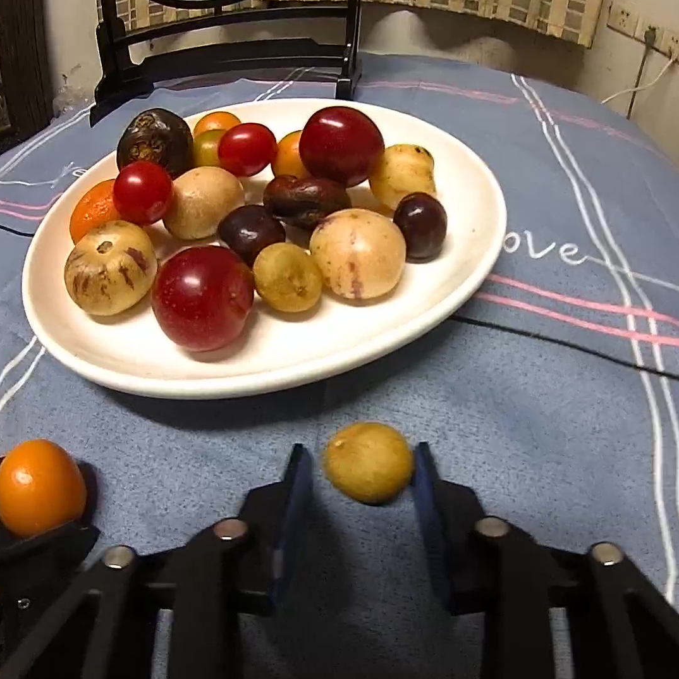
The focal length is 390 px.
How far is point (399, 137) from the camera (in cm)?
22.9
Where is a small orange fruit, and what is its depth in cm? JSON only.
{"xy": [40, 487], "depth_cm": 8.5}
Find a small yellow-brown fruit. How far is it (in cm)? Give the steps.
Position in the image: (368, 461)
Edges: (337, 431), (401, 491)
Apparent size = sqrt((401 - 337)^2 + (491 - 431)^2) = 88 px
Real size: about 2.6 cm
Distance = focal length * real size / apparent size = 390 * 2.6 / 88 = 11.5 cm
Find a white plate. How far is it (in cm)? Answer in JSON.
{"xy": [242, 381], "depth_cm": 10.5}
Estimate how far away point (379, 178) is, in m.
0.182
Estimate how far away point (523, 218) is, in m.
0.210
